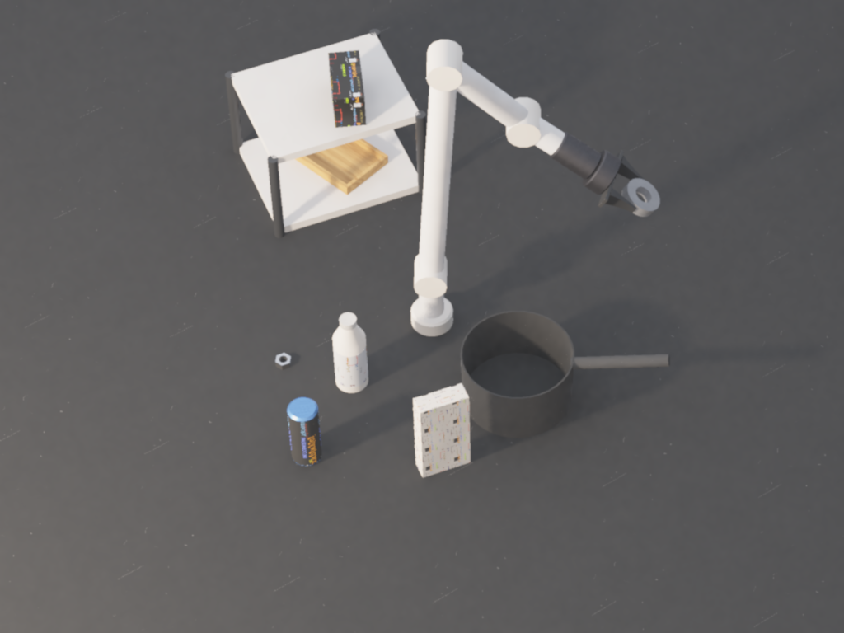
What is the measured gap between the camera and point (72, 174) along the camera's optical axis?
5.332 m

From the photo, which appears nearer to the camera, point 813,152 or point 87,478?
point 87,478

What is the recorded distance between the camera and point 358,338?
487.5 cm

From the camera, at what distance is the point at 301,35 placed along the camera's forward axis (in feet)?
18.248

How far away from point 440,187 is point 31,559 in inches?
37.19

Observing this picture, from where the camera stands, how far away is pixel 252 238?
205.23 inches

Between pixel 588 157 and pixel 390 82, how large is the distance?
57.2cm

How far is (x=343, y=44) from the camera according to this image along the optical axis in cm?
525.1

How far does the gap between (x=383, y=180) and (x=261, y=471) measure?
70.6 cm

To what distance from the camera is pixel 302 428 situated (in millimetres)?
4777

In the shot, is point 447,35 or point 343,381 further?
point 447,35

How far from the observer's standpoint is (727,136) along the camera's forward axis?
17.561ft

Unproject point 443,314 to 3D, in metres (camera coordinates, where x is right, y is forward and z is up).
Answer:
(0.038, 5.035, 0.004)

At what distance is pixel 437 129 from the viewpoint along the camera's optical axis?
4655 mm

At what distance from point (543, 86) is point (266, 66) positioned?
581 mm

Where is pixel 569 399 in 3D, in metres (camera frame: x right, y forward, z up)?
(0.260, 4.906, -0.146)

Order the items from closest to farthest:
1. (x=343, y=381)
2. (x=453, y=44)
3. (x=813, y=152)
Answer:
(x=453, y=44)
(x=343, y=381)
(x=813, y=152)
